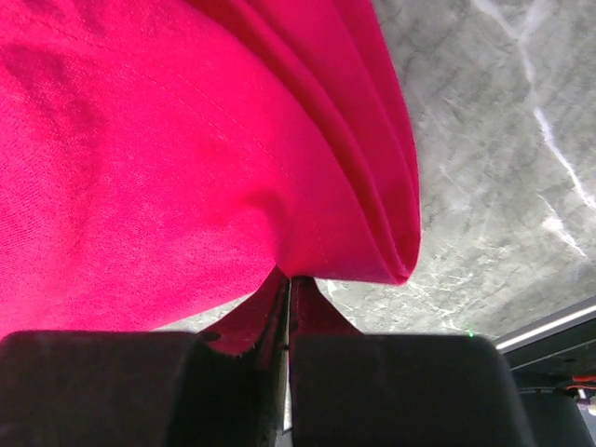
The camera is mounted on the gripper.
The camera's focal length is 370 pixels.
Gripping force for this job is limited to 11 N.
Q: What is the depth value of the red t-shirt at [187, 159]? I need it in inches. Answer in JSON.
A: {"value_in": 4.2}
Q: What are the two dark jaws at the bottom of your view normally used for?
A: They are used to grip and hold objects.
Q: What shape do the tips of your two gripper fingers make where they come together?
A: A tapered, triangular point
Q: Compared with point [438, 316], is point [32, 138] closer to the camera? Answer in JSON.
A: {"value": true}
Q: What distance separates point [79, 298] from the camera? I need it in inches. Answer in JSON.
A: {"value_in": 6.0}
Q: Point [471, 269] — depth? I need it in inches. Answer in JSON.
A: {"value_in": 6.0}
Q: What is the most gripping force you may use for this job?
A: 11 N
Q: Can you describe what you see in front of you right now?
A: A bright pinkish-red piece of fabric lies folded on a grey, marble-patterned surface. The tips of my dark gripper fingers are together at the edge of the fabric. In the lower right corner there is a dark area with a light-coloured edge and some thin wires.
